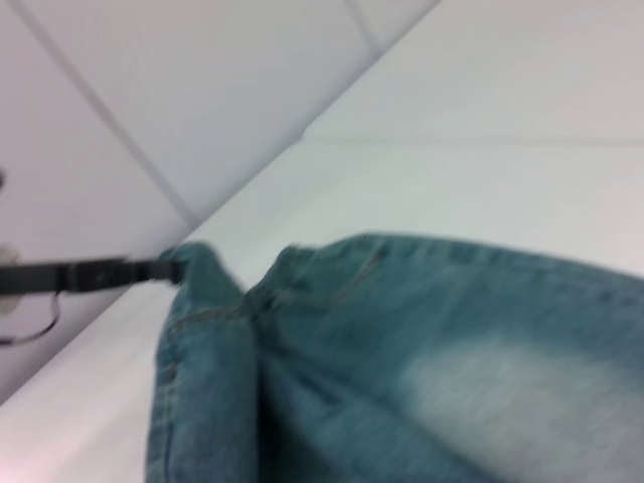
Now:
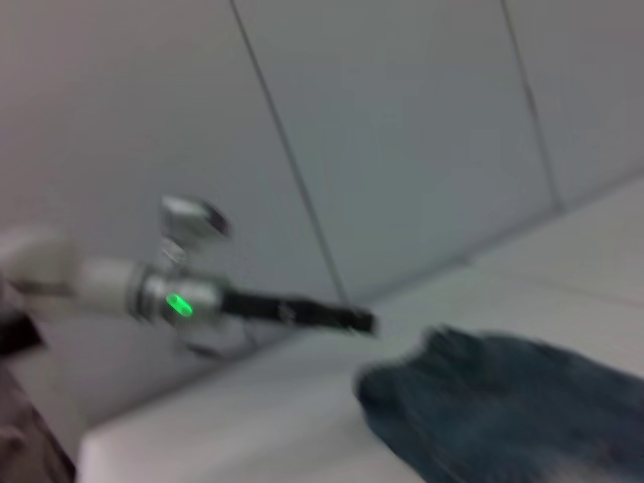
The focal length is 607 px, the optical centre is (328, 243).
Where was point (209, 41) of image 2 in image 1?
out of view
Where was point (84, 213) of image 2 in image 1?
out of view
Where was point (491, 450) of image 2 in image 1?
[326, 338]
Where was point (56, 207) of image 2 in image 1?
out of view
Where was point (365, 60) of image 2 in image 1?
out of view
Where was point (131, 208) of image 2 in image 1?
out of view
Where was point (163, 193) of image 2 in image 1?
out of view
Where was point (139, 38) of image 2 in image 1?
out of view
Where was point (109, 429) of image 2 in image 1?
out of view
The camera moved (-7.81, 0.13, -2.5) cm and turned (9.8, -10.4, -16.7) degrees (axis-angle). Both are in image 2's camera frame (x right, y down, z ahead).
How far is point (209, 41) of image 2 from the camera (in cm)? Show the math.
Same point in image 1: out of view, so can't triangulate
Depth by eye ≈ 82.3 cm
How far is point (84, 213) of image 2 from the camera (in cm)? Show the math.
Same point in image 1: out of view, so can't triangulate
Depth by eye ≈ 80.7 cm
